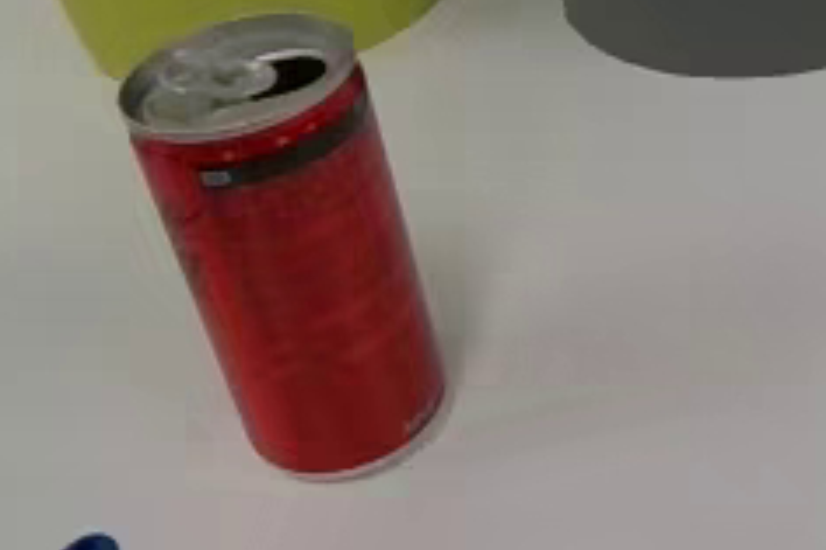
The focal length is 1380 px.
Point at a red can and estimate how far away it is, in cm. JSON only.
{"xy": [274, 180], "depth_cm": 28.6}
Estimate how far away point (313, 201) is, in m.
0.293
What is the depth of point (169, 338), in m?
0.393
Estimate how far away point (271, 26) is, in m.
0.316
